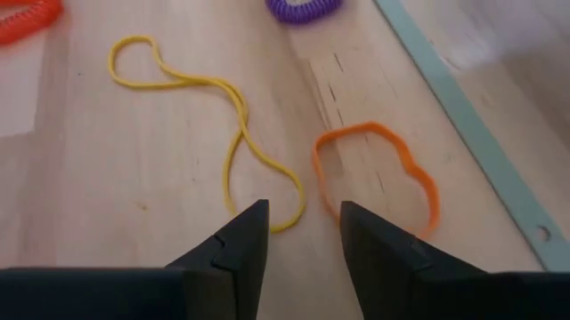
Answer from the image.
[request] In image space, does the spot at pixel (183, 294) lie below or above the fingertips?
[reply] In the image, the spot at pixel (183, 294) is below the fingertips.
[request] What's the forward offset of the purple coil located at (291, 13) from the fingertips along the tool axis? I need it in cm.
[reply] 9.7cm more.
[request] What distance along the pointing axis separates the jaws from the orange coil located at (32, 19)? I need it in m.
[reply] Estimated 0.091m.
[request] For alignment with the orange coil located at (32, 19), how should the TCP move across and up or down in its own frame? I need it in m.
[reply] You'd move 0.157m left and 0.075m up.
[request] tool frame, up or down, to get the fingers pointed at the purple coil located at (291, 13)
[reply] Move the gripper up.
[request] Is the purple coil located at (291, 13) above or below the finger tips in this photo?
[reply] In the photo, the purple coil located at (291, 13) is above the finger tips.
